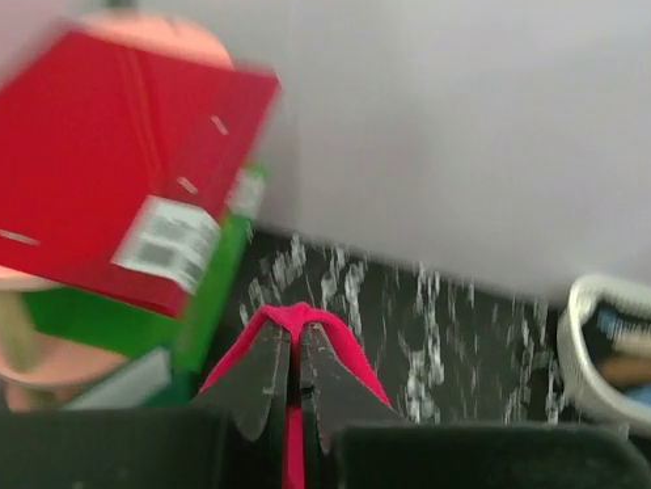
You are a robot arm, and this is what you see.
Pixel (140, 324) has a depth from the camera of 50.3 cm.
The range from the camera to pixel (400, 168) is 77.3 cm.
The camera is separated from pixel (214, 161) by 43.6 cm.
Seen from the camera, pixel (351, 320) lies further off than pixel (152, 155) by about 38.6 cm.
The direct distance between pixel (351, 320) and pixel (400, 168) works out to 24.8 cm.
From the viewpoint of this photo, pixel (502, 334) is 86.3 cm away.
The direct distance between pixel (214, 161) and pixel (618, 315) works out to 75.8 cm.
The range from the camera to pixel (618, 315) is 87.2 cm.
